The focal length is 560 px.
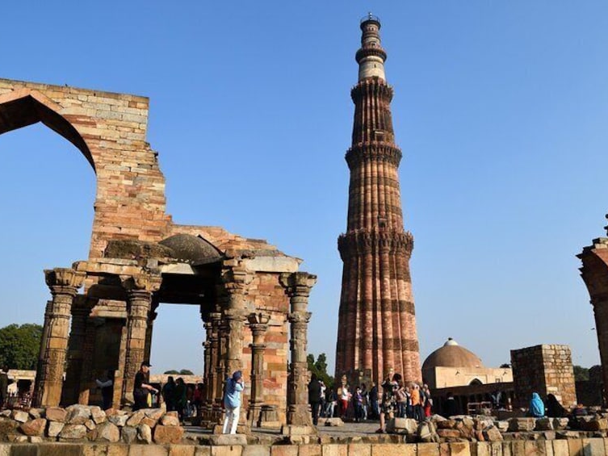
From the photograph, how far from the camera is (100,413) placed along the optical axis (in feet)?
20.9

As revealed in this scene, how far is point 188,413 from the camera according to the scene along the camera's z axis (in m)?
14.9

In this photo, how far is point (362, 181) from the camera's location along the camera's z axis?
34.8 m

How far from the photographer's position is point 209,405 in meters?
10.2

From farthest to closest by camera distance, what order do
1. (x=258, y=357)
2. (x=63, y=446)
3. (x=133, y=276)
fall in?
(x=258, y=357) → (x=133, y=276) → (x=63, y=446)

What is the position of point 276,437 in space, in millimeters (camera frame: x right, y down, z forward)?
(-347, 2649, 7089)

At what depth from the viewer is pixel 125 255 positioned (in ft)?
34.6

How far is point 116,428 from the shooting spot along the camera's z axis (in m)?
6.24

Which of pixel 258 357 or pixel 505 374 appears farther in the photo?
pixel 505 374

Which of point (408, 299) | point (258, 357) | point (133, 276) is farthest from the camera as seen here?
point (408, 299)

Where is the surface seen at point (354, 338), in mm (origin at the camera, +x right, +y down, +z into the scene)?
(2951, 6516, 32841)

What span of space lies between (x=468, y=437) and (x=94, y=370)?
804cm

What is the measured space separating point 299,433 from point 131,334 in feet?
12.2

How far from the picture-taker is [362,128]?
35.9 meters

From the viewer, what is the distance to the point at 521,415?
41.1 ft

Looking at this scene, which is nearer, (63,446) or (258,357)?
(63,446)

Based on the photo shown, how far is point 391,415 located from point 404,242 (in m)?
24.3

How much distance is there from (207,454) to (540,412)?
728 centimetres

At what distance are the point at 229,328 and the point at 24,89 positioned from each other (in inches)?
340

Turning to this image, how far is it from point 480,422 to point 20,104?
12.6 metres

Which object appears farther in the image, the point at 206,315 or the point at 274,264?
the point at 206,315

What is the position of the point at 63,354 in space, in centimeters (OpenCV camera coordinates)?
(-398, 210, 935)

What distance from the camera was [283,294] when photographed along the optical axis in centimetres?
1388
